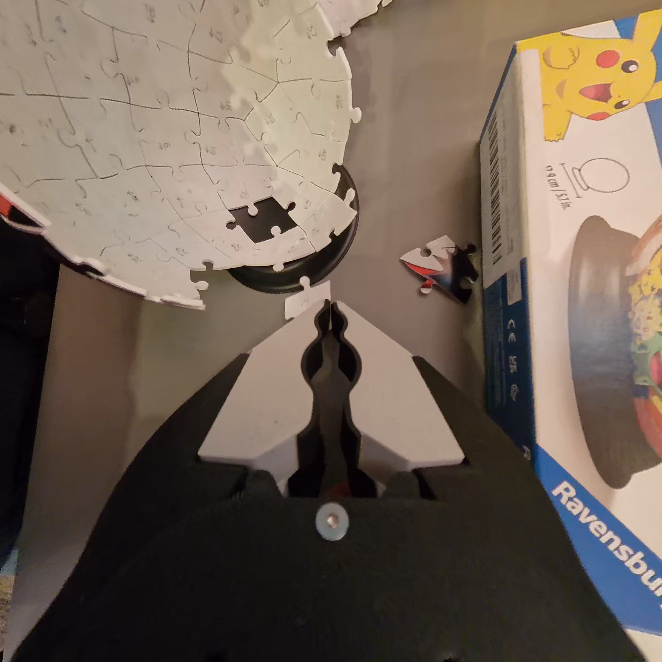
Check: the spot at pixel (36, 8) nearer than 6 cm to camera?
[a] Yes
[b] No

[b]

